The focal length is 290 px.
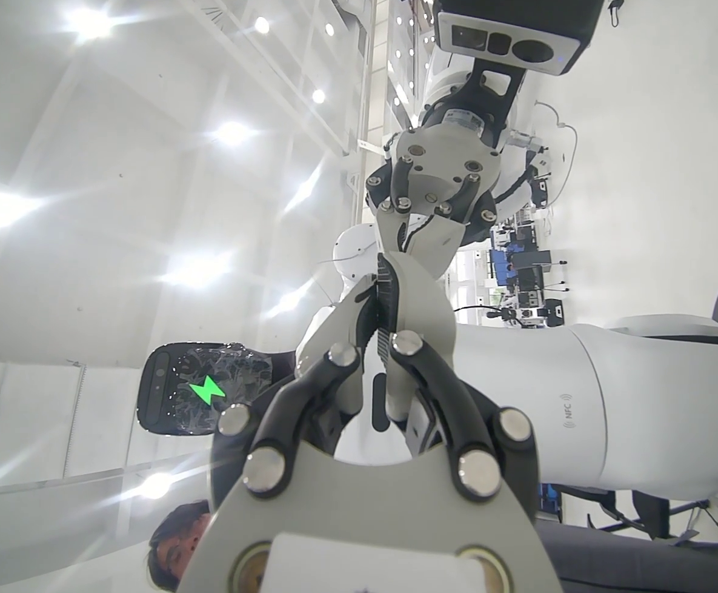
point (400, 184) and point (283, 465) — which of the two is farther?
point (400, 184)

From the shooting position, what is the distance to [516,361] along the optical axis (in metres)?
0.374

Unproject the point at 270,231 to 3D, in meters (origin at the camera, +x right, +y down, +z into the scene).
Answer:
(-1.337, -1.023, 4.521)

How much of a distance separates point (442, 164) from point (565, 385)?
1.043 feet

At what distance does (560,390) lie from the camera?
13.39 inches

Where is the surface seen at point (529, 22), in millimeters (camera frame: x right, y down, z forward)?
(80, -127, 116)

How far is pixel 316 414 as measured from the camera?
3.10 inches

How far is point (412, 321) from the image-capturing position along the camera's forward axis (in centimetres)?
9.8

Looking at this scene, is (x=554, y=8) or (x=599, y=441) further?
(x=599, y=441)

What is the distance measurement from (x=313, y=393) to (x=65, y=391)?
520.1cm

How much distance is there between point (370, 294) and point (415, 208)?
0.094 meters

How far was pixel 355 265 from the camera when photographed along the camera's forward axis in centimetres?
50.1

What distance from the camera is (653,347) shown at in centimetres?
32.4

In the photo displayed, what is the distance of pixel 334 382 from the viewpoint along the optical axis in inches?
3.25

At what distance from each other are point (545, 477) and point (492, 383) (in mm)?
138

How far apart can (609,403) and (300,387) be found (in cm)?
40.0

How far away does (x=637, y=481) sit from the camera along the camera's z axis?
306 mm

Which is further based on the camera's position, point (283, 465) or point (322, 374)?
point (322, 374)

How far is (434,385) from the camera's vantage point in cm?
7.8

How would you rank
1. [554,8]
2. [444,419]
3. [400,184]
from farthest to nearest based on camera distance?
[400,184]
[554,8]
[444,419]

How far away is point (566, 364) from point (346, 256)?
0.352 metres

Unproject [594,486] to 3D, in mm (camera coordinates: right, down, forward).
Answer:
(297, 241, 350)

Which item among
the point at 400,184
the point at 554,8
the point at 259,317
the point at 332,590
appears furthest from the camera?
the point at 259,317
